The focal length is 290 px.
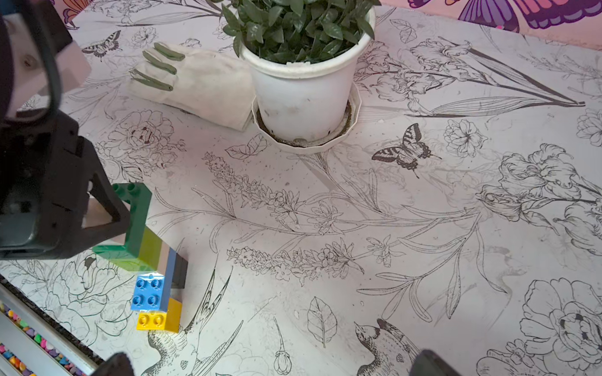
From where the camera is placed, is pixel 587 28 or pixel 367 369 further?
pixel 587 28

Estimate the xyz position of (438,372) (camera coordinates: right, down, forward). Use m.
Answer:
(0.038, 0.049, 0.084)

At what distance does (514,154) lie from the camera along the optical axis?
436 millimetres

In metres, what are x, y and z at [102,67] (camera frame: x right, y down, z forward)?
(-0.386, -0.216, 0.537)

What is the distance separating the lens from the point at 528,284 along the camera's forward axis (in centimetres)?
35.3

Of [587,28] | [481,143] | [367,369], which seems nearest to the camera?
[367,369]

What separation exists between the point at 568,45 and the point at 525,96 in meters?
0.140

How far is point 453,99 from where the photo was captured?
485 millimetres

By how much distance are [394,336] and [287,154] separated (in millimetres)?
259

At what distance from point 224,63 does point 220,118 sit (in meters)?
0.113

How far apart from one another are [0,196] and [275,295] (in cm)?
27.2

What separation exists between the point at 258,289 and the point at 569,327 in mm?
333

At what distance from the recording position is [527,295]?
1.138 ft

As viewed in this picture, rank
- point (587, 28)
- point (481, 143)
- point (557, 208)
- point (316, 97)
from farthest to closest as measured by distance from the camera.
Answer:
point (587, 28) → point (481, 143) → point (557, 208) → point (316, 97)

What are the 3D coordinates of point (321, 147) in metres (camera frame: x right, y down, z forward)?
(0.025, -0.053, 0.422)

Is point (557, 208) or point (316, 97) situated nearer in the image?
point (316, 97)

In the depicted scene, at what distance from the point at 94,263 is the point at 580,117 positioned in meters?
0.704

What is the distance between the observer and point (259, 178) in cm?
41.9

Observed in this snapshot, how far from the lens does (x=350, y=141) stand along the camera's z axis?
449 mm

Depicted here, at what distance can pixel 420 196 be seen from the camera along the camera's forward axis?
15.95 inches

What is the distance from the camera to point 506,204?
1.312 ft

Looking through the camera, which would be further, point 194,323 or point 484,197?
point 484,197

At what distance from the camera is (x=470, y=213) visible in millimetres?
394
